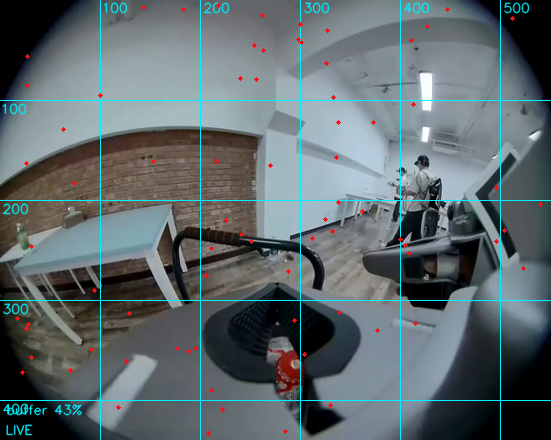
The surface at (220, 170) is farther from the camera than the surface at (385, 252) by 107.1 centimetres.
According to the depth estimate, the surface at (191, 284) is 105.0 centimetres from the camera.
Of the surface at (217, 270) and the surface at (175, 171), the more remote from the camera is the surface at (217, 270).
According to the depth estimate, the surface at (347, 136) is 199.7 centimetres from the camera.
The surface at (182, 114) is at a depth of 72.5 centimetres.
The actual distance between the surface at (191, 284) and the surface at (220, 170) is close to 115.8 centimetres.
